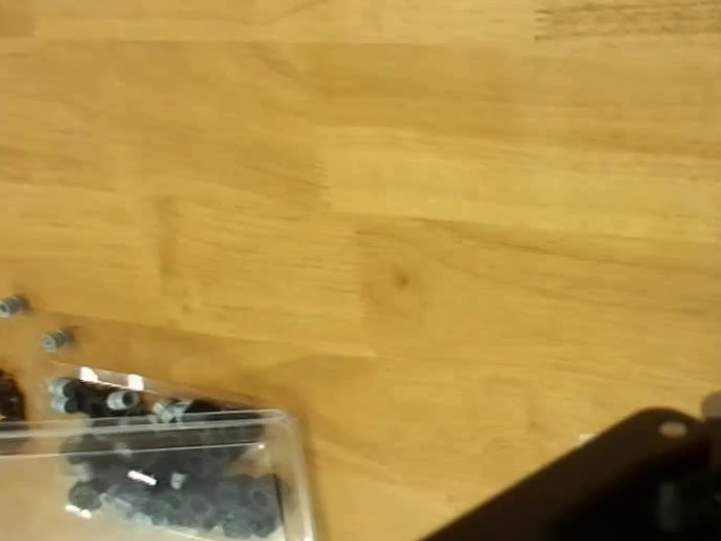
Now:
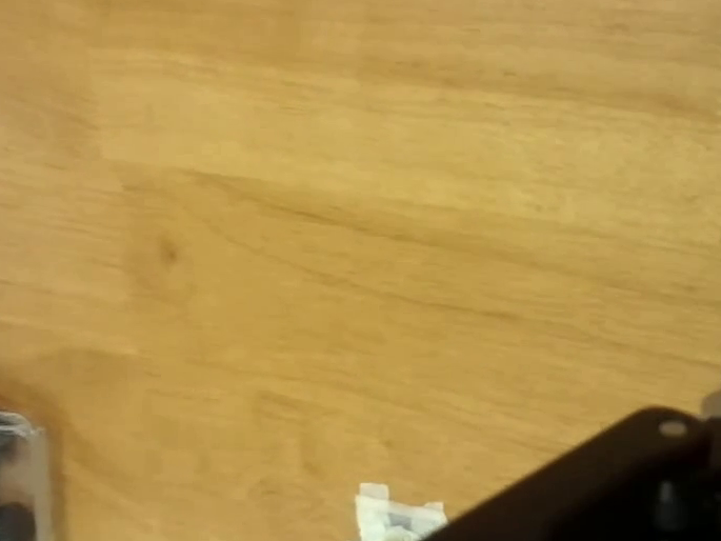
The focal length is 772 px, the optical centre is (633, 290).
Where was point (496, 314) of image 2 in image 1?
[688, 311]
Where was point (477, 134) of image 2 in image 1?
[668, 185]
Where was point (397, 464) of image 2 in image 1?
[610, 419]
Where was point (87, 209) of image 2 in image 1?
[321, 250]
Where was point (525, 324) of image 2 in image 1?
[712, 317]
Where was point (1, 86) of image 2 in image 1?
[228, 156]
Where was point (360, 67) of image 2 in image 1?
[566, 139]
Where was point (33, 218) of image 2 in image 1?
[268, 258]
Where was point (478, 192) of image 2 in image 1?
[670, 226]
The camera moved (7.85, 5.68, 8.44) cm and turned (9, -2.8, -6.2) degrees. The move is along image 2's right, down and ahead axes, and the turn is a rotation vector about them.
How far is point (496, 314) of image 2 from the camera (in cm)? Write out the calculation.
In image 1: (688, 311)
Lens distortion: small
Corrected for the turn = (688, 311) rotated by (-9, 2.8, 6.2) degrees = (718, 442)
Disparity in x = 718 - 496 = 222 px
Pixels from centre = 718 - 633 = 85 px
Depth = (focal length · move right - pixels from centre · move ahead) / disparity = (772 · 7.85 - 85 · 8.44) / 222 = (6060.2 - 717.4) / 222 = 5342.8 / 222 = 24.1 cm
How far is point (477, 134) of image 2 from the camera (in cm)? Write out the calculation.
In image 1: (668, 185)
Lens distortion: small
Corrected for the turn = (668, 185) rotated by (-9, 2.8, 6.2) degrees = (710, 313)
Disparity in x = 710 - 477 = 233 px
Pixels from centre = 710 - 633 = 77 px
Depth = (focal length · move right - pixels from centre · move ahead) / disparity = (772 · 7.85 - 77 · 8.44) / 233 = (6060.2 - 649.88) / 233 = 5410.32 / 233 = 23.2 cm
